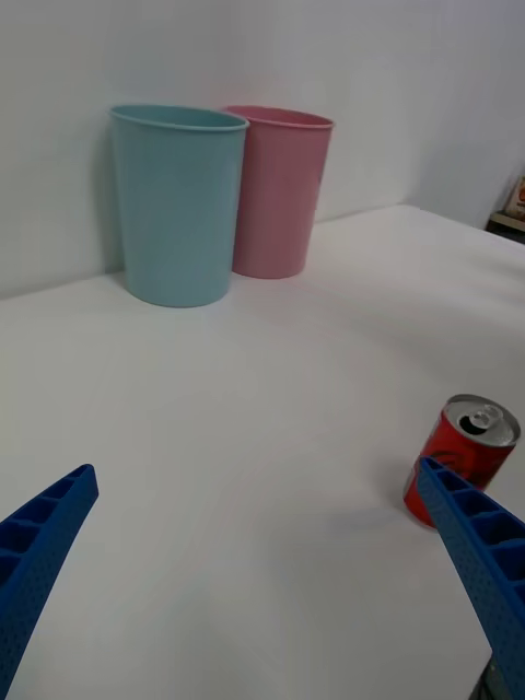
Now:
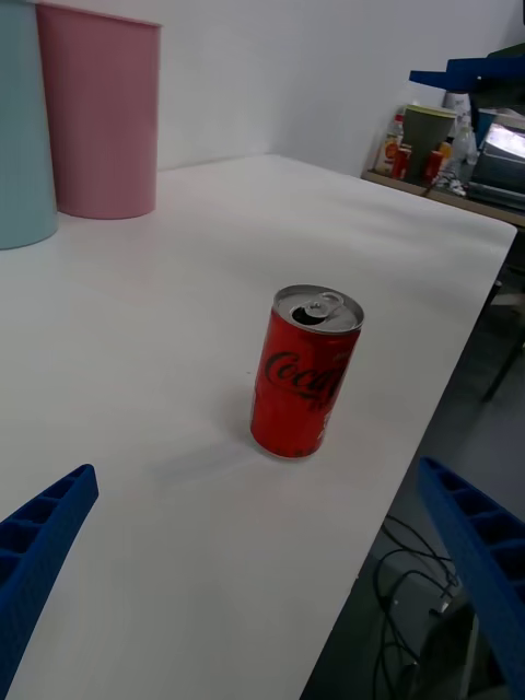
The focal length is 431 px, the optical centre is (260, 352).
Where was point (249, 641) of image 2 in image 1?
[412, 674]
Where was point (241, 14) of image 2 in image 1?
[393, 87]
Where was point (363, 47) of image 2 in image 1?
[508, 97]
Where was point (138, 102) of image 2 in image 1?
[307, 186]
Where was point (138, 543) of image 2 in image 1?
[324, 579]
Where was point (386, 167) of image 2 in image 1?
[518, 210]
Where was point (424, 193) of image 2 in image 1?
out of view
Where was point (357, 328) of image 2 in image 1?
[512, 444]
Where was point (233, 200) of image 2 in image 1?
[371, 260]
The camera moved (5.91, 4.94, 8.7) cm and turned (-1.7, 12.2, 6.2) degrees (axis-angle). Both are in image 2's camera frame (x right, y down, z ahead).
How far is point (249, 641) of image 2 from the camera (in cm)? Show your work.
Match in image 1: (412, 674)
Lens distortion: small
Corrected for the turn = (412, 674) rotated by (1.7, -12.2, -6.2) degrees = (343, 625)
Disparity in x = 343 - 249 = 94 px
Pixels from centre = 343 - 260 = 83 px
Depth = (focal length × move right - pixels from centre × move ahead) / disparity = (431 × 5.91 - 83 × 8.7) / 94 = (2547.21 - 722.1) / 94 = 1825.11 / 94 = 19.4 cm
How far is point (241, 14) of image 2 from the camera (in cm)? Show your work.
Match in image 1: (393, 87)
Lens distortion: small
Corrected for the turn = (393, 87) rotated by (1.7, -12.2, -6.2) degrees = (270, 71)
Disparity in y = 71 - 14 = 57 px
Pixels from centre = 71 - 352 = -281 px
Depth = (focal length × move down - pixels from centre × move ahead) / disparity = (431 × 4.94 - (-281) × 8.7) / 57 = (2129.14 - (-2444.7)) / 57 = 4573.84 / 57 = 80.2 cm
